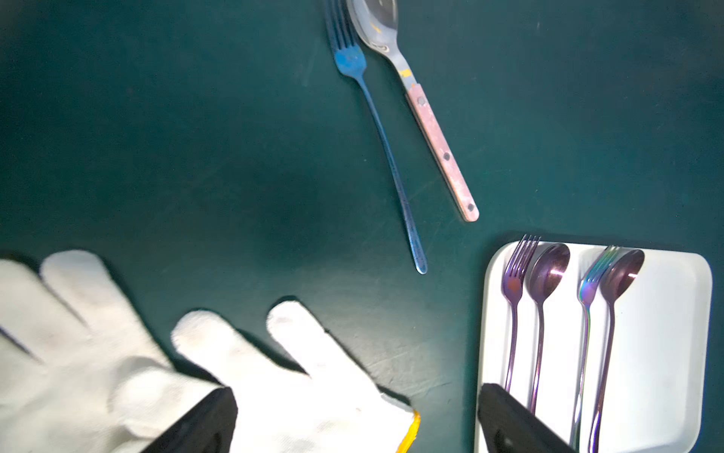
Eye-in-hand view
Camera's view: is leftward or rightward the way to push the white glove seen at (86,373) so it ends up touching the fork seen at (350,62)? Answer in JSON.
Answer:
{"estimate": "rightward"}
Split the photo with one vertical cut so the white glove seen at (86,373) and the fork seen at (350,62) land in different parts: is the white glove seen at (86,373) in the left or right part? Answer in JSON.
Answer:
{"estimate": "left"}
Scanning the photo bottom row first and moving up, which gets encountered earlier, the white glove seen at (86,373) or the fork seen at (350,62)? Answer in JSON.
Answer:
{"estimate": "the white glove"}
